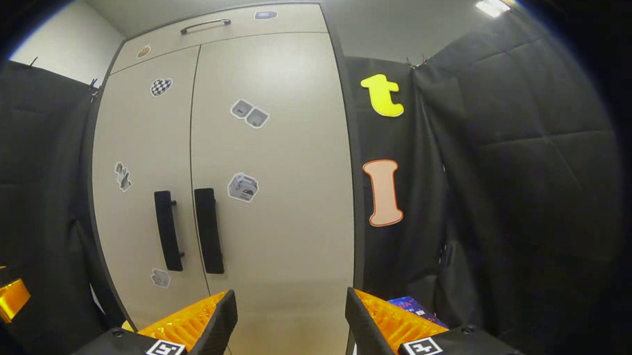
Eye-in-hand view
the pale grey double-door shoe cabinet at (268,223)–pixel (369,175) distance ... 66.9 cm
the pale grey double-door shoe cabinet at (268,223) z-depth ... 31.8 cm
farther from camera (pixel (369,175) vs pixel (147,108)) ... pixel (369,175)
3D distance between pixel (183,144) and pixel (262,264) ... 25.3 cm
